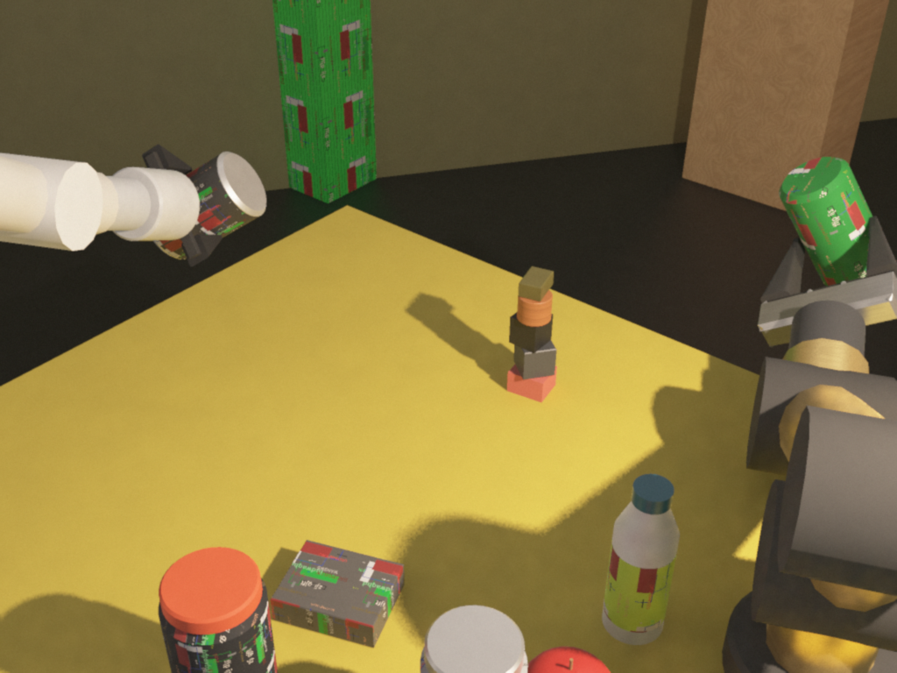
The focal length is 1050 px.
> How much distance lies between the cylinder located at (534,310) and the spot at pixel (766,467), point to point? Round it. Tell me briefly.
From the cylinder located at (534,310) to the spot at pixel (766,467) it is 0.26 m.
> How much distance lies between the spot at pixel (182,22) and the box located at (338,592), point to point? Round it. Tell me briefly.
From the spot at pixel (182,22) to the box located at (338,592) it is 2.39 m.
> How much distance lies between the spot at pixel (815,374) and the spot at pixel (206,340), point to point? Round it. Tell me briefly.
From the spot at pixel (815,374) to the spot at pixel (206,340) it is 0.65 m.
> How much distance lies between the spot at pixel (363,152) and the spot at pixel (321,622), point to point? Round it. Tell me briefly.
From the spot at pixel (363,152) to the spot at pixel (321,622) it is 2.50 m.
